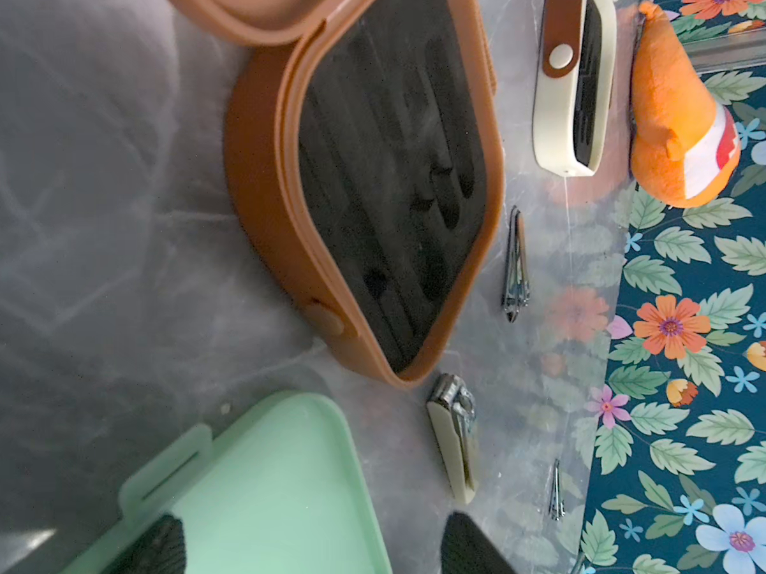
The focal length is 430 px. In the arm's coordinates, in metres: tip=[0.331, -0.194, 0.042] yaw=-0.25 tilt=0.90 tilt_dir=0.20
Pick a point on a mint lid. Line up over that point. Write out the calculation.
Mint lid: at (279, 502)
Going straight down, the gripper lands at: (242, 487)
Offset right in the picture ≈ 0.013 m
Offset up in the picture ≈ -0.010 m
Picture right, in the arm's axes = (cos(yaw), sin(yaw)) = (cos(-0.25), sin(-0.25)) = (0.969, -0.247)
Picture up, in the arm's axes = (-sin(yaw), cos(yaw)) = (0.247, 0.969)
Move = offset right * picture right + offset up * picture up = 0.013 * (0.969, -0.247) + (-0.010) * (0.247, 0.969) = (0.010, -0.013) m
New position = tip + move = (0.331, -0.194) + (0.010, -0.013) = (0.341, -0.207) m
Distance to move = sqrt(0.010^2 + (-0.013)^2) = 0.016 m
Lined up already (within 0.02 m)? 0.016 < 0.02, so yes
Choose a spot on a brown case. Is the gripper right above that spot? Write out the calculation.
Brown case: at (257, 174)
Going straight down, the gripper lands at: (242, 487)
Offset right in the picture ≈ -0.004 m
Offset up in the picture ≈ 0.074 m
Picture right, in the arm's axes = (cos(yaw), sin(yaw)) = (cos(-0.25), sin(-0.25)) = (0.969, -0.247)
Picture up, in the arm's axes = (-sin(yaw), cos(yaw)) = (0.247, 0.969)
Move = offset right * picture right + offset up * picture up = -0.004 * (0.969, -0.247) + 0.074 * (0.247, 0.969) = (0.014, 0.073) m
New position = tip + move = (0.331, -0.194) + (0.014, 0.073) = (0.345, -0.121) m
Distance to move = sqrt(0.014^2 + 0.073^2) = 0.074 m
Lined up (within 0.02 m)? 0.074 >= 0.02, so no
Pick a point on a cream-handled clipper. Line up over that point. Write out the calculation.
Cream-handled clipper: at (455, 444)
Going straight down, the gripper lands at: (242, 487)
Offset right in the picture ≈ 0.121 m
Offset up in the picture ≈ -0.031 m (measured in the arm's xy plane; from this camera angle, the point appears above the landing spot)
Picture right, in the arm's axes = (cos(yaw), sin(yaw)) = (cos(-0.25), sin(-0.25)) = (0.969, -0.247)
Picture up, in the arm's axes = (-sin(yaw), cos(yaw)) = (0.247, 0.969)
Move = offset right * picture right + offset up * picture up = 0.121 * (0.969, -0.247) + (-0.031) * (0.247, 0.969) = (0.110, -0.060) m
New position = tip + move = (0.331, -0.194) + (0.110, -0.060) = (0.441, -0.254) m
Distance to move = sqrt(0.110^2 + (-0.060)^2) = 0.125 m
Lined up already (within 0.02 m)? 0.125 >= 0.02, so no
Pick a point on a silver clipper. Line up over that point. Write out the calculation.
Silver clipper: at (516, 266)
Going straight down, the gripper lands at: (242, 487)
Offset right in the picture ≈ 0.200 m
Offset up in the picture ≈ 0.045 m
Picture right, in the arm's axes = (cos(yaw), sin(yaw)) = (cos(-0.25), sin(-0.25)) = (0.969, -0.247)
Picture up, in the arm's axes = (-sin(yaw), cos(yaw)) = (0.247, 0.969)
Move = offset right * picture right + offset up * picture up = 0.200 * (0.969, -0.247) + 0.045 * (0.247, 0.969) = (0.205, -0.006) m
New position = tip + move = (0.331, -0.194) + (0.205, -0.006) = (0.536, -0.200) m
Distance to move = sqrt(0.205^2 + (-0.006)^2) = 0.205 m
Lined up already (within 0.02 m)? 0.205 >= 0.02, so no
